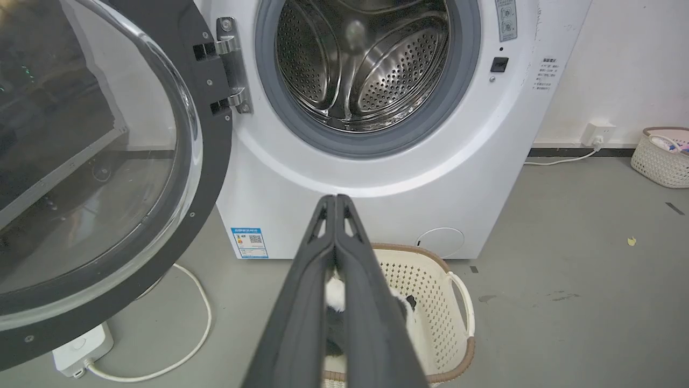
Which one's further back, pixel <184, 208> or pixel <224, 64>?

pixel <224, 64>

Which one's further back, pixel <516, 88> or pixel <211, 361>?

pixel <211, 361>

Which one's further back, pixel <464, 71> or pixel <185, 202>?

pixel <464, 71>

